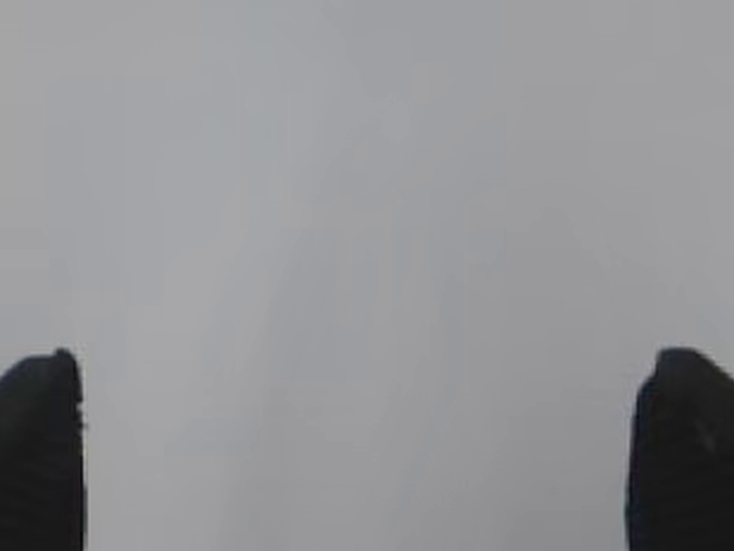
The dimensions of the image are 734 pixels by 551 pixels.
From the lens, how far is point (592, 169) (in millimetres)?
392

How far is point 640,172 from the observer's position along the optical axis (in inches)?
15.40

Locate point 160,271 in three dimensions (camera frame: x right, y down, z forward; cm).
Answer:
(-6.6, -0.1, 37.6)

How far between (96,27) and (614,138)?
19.0 centimetres

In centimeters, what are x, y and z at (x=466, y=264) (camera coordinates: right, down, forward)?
(3.2, -0.4, 37.7)

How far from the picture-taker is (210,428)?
35.4cm

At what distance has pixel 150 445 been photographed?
1.156 feet

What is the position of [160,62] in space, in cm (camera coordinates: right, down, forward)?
(-7.4, -7.6, 41.0)

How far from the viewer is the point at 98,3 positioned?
0.42m

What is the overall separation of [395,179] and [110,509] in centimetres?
13.7

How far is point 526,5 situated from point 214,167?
0.13 m

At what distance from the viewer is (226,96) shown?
405mm

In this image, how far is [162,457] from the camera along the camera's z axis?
351mm

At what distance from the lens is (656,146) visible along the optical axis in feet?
1.30

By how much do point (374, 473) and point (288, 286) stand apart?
65 mm

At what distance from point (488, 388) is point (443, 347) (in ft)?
0.06

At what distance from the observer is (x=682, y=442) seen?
107 mm

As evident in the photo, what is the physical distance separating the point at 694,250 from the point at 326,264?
4.68 inches
